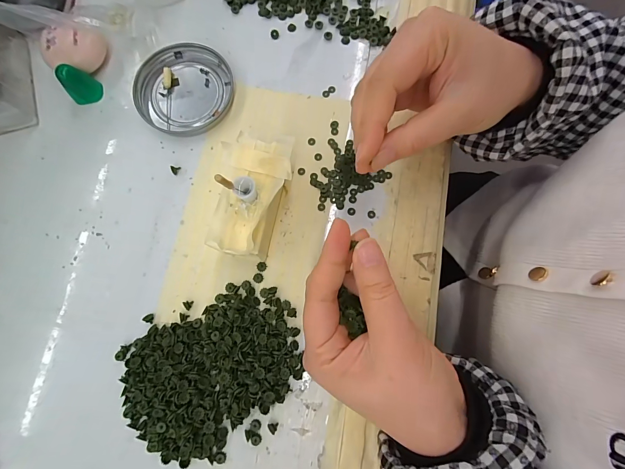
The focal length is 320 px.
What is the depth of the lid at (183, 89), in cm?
26.0
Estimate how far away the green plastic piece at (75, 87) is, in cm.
25.4
